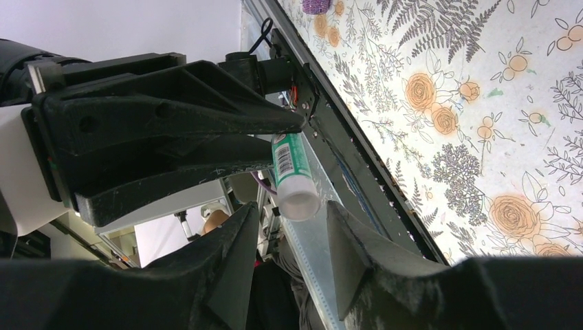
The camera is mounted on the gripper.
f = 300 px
What distance separates the glue stick @ (298,197) from the camera? 0.137 m
How wide should I open the fingers to get around the glue stick @ (298,197)? 0.018 m
